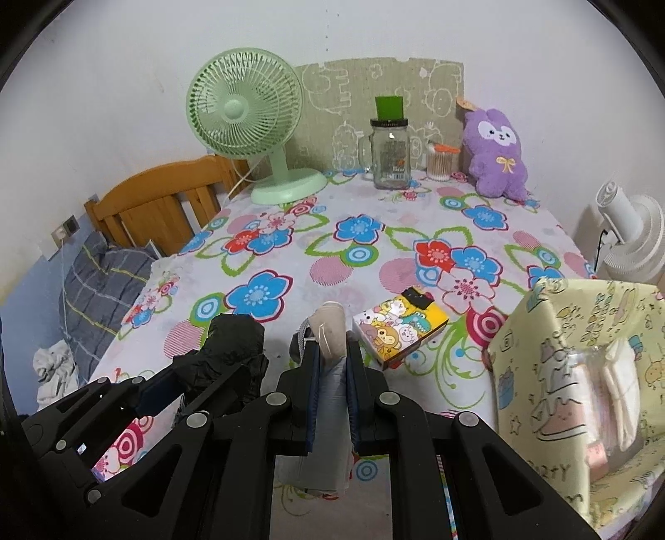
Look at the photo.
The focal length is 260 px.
Depth of the flowered tabletop located at (x=291, y=266) minus depth of the cartoon-print box located at (x=399, y=327)?
0.127 m.
Looking from the camera, how much further away is the spot at pixel (x=249, y=214) than the spot at pixel (x=116, y=356)?
0.227 m.
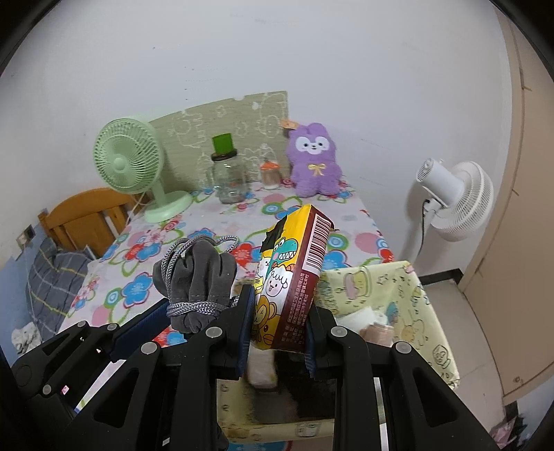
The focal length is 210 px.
Depth of the yellow fabric bin located at (x=420, y=312) minus depth of the spot at pixel (x=210, y=312)?
0.055 m.
Looking from the camera, how much further away is the spot at pixel (x=216, y=198) than the spot at pixel (x=104, y=170)?
0.211 m.
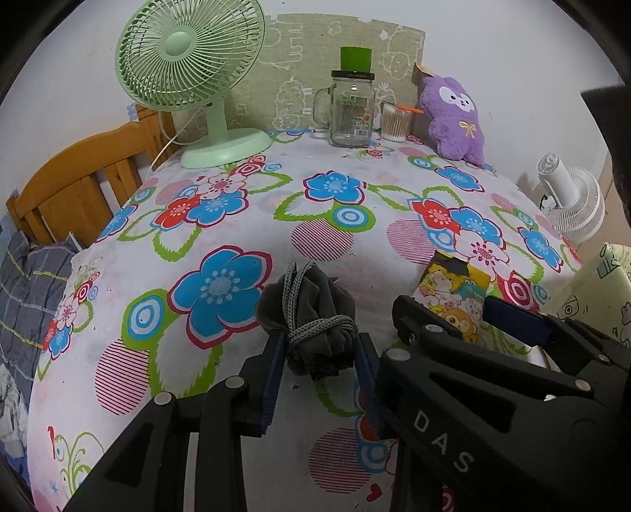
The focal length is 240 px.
Depth of the purple plush toy located at (x=453, y=118) minus depth of the spot at pixel (x=183, y=275)?
0.163 m.
Looking from the camera, how much further away is the spot at pixel (x=288, y=127) than the spot at pixel (x=212, y=275)?
0.282 m.
